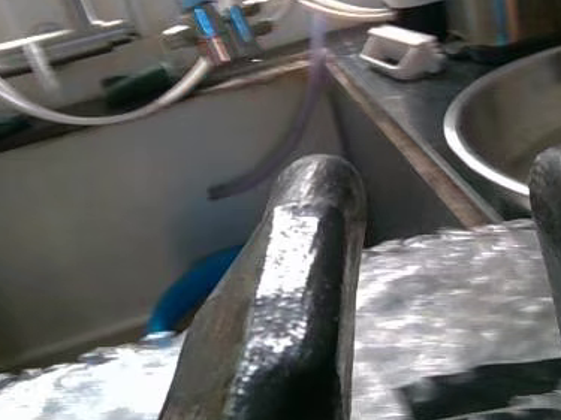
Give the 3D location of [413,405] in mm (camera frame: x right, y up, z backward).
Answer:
(29, -42, -129)

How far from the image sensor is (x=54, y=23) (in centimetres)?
56.6

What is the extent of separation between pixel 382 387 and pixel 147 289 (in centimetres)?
51.1

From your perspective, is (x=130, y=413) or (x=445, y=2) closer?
(x=130, y=413)

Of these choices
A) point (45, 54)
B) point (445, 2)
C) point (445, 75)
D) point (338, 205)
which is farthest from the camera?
point (45, 54)

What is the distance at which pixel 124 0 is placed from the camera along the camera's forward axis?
21.08 inches

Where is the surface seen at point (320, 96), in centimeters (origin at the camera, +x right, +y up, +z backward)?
(3.8, 10.6, -53.9)

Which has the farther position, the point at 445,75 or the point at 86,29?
the point at 86,29

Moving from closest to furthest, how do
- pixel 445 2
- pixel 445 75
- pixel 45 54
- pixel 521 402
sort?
pixel 521 402 < pixel 445 75 < pixel 445 2 < pixel 45 54

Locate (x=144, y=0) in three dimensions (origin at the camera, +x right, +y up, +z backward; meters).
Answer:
(-0.125, 0.194, -0.543)

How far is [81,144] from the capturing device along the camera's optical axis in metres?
0.554

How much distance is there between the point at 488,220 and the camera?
222mm

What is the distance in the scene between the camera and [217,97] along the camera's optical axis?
21.65 inches

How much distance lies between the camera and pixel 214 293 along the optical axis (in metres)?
0.071

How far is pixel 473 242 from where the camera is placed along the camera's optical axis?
161mm

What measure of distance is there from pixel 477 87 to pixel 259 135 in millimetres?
348

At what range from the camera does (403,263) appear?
162 millimetres

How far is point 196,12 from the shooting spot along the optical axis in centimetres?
37.8

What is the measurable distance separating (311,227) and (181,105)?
497 mm

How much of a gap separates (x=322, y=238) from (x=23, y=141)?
54.0 cm

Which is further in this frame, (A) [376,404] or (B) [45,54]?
(B) [45,54]

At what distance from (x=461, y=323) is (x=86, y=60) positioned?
0.494 metres

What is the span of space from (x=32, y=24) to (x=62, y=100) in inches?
3.18
